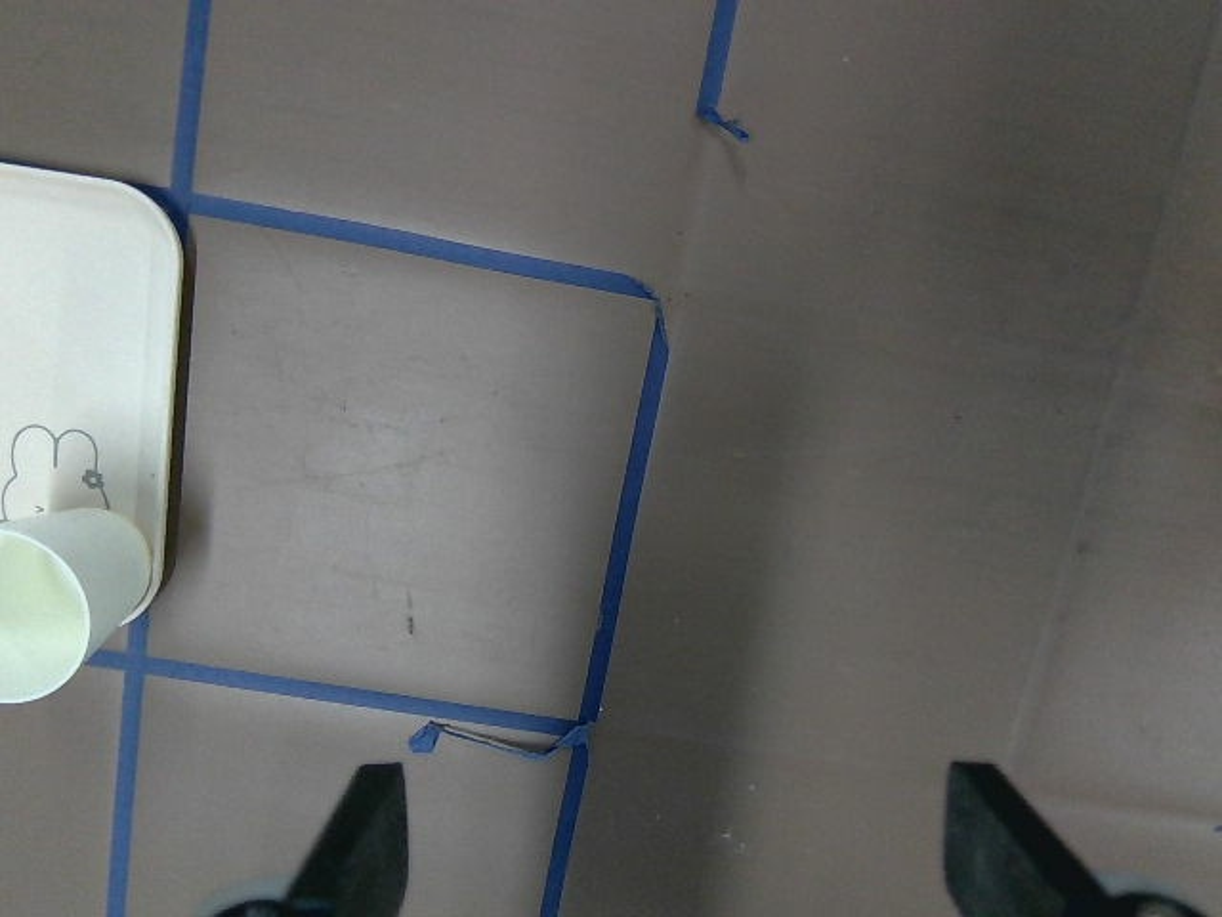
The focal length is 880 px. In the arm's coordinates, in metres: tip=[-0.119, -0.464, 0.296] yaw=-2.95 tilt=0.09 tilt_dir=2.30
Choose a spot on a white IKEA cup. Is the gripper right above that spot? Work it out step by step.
White IKEA cup: at (73, 564)
Where the gripper would land: (614, 469)
Gap right in the picture ≈ -0.235 m
Gap up in the picture ≈ -0.023 m
Picture right, in the arm's axes = (cos(yaw), sin(yaw)) = (cos(-2.95), sin(-2.95)) = (-0.982, -0.190)
Picture up, in the arm's axes = (-sin(yaw), cos(yaw)) = (0.190, -0.982)
Move = gap right × picture right + gap up × picture up = -0.235 × (-0.982, -0.190) + (-0.023) × (0.190, -0.982) = (0.226, 0.067) m
New position = tip + move = (-0.119, -0.464) + (0.226, 0.067) = (0.107, -0.397) m
Length of the move = √(0.226² + 0.067²) = 0.236 m
Lined up (within 0.02 m)? 0.236 ≥ 0.02, so no
